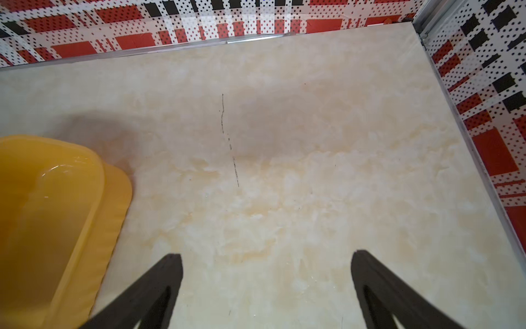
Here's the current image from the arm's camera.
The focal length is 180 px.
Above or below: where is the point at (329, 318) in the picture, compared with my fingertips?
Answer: below
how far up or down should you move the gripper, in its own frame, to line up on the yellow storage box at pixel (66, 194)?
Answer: 70 mm down
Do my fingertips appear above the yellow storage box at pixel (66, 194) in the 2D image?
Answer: no
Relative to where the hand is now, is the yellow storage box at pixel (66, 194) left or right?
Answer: left
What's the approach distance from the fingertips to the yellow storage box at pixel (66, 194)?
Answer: 153 mm
